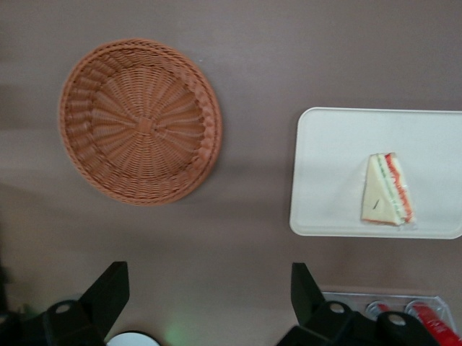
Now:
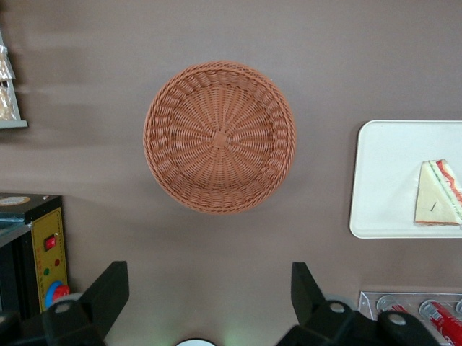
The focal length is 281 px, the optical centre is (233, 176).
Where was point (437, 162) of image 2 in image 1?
[386, 155]
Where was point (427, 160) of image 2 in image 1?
[376, 153]
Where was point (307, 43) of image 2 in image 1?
[240, 20]
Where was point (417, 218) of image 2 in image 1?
[363, 216]
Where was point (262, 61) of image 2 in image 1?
[190, 40]
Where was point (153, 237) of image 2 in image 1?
[84, 227]
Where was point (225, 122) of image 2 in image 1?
[149, 107]
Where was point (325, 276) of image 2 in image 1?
[266, 273]
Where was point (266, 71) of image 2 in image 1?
[194, 51]
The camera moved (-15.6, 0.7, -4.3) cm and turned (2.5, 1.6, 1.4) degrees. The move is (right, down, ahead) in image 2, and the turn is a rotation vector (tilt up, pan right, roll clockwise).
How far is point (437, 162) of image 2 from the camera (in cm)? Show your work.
In image 1: (386, 155)
Lens distortion: small
Without the rotation = (386, 155) rotated by (-2.5, -1.6, -1.4) degrees = (375, 164)
Shift in x = 375 - 437 = -62 px
Pixels from centre = 375 - 233 = 142 px
Depth = (focal length * move right - pixels from centre * move ahead) / shift = (281 * (-15.6) - 142 * (-4.3)) / (-62) = (-4383.6 - (-610.6)) / (-62) = -3773 / (-62) = 60.9 cm
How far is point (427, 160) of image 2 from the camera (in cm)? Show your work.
In image 1: (376, 153)
Lens distortion: small
Without the rotation = (376, 153) rotated by (-2.5, -1.6, -1.4) degrees = (365, 162)
Shift in x = 365 - 427 = -62 px
Pixels from centre = 365 - 233 = 132 px
Depth = (focal length * move right - pixels from centre * move ahead) / shift = (281 * (-15.6) - 132 * (-4.3)) / (-62) = (-4383.6 - (-567.6)) / (-62) = -3816 / (-62) = 61.5 cm
